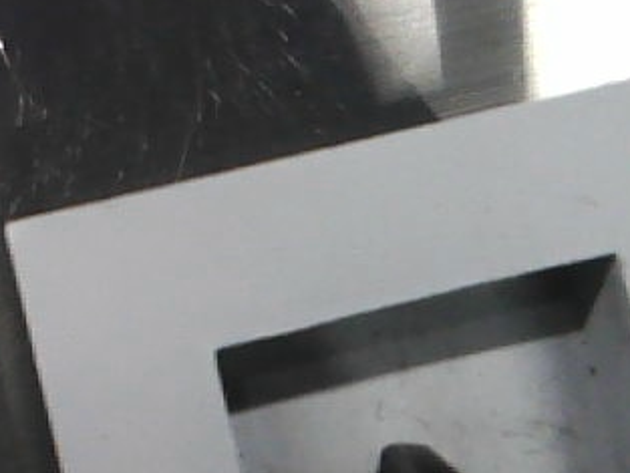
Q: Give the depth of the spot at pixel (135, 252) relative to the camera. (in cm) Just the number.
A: 11.5
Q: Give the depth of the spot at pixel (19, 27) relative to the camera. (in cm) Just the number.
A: 18.5
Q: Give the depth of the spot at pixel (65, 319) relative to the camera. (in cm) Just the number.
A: 11.3
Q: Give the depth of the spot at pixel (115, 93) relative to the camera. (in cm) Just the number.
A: 18.3
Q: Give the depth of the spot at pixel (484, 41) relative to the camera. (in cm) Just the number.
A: 20.2
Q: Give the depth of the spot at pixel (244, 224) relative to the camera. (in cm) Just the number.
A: 11.7
